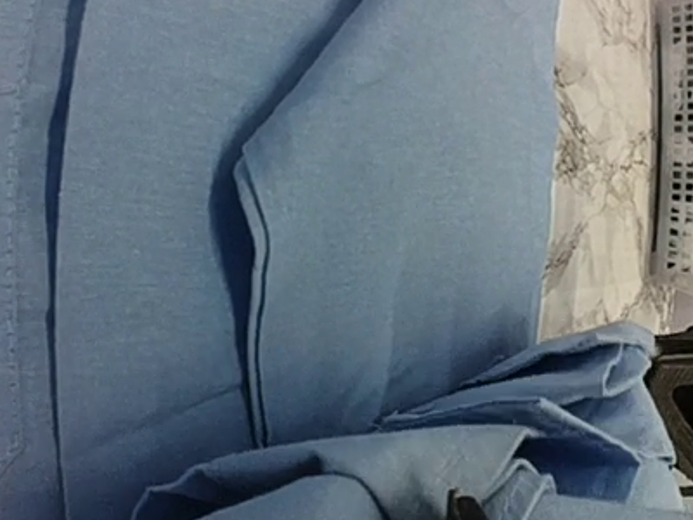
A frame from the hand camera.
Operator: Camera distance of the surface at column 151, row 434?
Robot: I'd say 12.9 cm.
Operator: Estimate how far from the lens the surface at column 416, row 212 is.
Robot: Roughly 19.3 cm from the viewpoint.
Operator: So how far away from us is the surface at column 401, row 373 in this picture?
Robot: It's roughly 19.5 cm from the lens.
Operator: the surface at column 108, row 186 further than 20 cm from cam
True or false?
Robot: False
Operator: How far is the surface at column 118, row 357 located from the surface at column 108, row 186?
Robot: My estimate is 3.8 cm.
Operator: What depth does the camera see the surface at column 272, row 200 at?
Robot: 14.2 cm or so.
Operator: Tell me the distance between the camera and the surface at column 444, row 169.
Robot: The depth is 20.2 cm.
